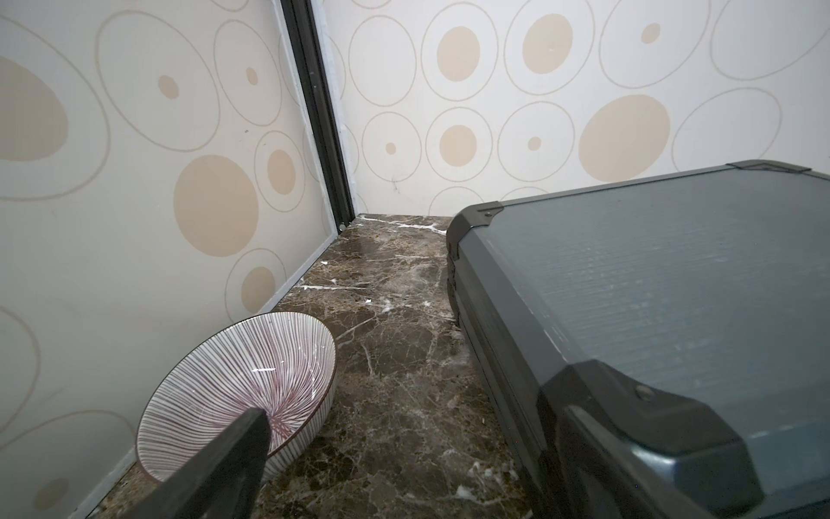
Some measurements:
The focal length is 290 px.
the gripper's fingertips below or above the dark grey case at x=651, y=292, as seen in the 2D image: below
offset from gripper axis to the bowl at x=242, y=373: 13.3 cm left, 8.9 cm down
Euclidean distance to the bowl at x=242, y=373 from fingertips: 19.0 cm
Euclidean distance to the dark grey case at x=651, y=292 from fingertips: 14.2 cm
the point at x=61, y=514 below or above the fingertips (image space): below
